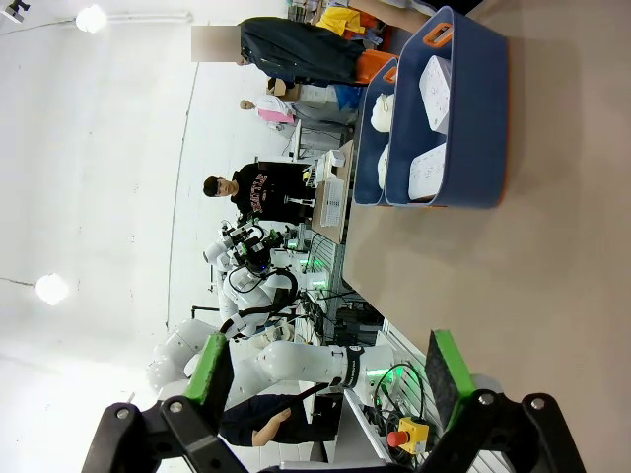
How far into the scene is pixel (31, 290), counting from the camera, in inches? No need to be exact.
143in
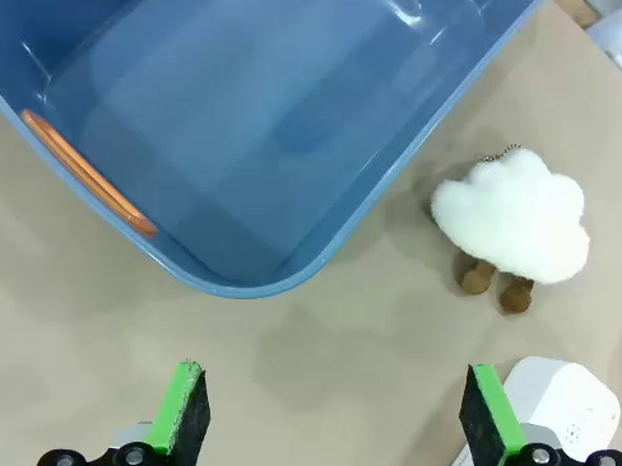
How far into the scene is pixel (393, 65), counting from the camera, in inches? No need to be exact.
11in
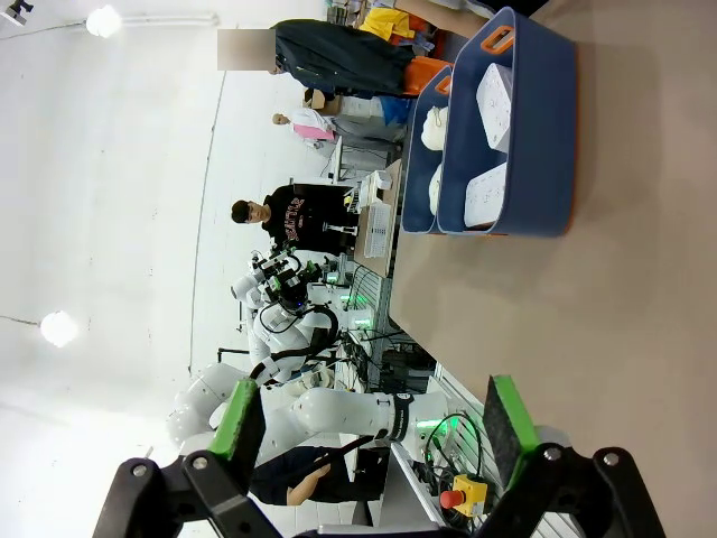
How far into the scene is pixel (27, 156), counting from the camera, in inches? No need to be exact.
143in
